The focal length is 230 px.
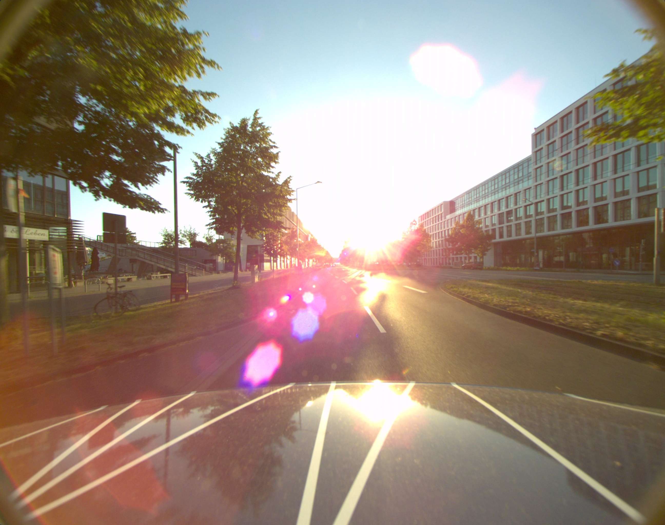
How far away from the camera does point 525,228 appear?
164ft

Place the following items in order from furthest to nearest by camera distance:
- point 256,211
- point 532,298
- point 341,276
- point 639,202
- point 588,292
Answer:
point 639,202 > point 341,276 > point 256,211 > point 588,292 > point 532,298

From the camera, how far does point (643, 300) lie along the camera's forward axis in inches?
318

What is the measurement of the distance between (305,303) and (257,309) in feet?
7.49

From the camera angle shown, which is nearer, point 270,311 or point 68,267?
point 270,311

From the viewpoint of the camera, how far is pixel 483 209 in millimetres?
64910

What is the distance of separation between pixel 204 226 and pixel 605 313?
56.1 ft

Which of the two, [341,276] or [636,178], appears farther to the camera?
[636,178]

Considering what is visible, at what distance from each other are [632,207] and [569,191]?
987 cm

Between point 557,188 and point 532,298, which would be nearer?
point 532,298

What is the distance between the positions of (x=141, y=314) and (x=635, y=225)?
56121 mm

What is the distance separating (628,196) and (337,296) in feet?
153

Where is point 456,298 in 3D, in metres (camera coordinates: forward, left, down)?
(9.05, -4.74, 1.27)

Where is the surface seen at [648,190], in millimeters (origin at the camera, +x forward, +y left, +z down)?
(30210, -40723, -9691)

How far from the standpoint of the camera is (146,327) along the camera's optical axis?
5.93 metres

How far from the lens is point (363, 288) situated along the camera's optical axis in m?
14.5

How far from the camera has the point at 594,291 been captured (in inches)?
396

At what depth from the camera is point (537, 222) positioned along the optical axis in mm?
47208

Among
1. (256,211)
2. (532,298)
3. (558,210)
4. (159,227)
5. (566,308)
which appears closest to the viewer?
(566,308)

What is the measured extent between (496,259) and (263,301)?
234 ft

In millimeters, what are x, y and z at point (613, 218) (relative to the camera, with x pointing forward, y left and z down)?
(34097, -40895, -6768)

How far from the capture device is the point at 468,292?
958 centimetres

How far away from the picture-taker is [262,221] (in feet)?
45.3
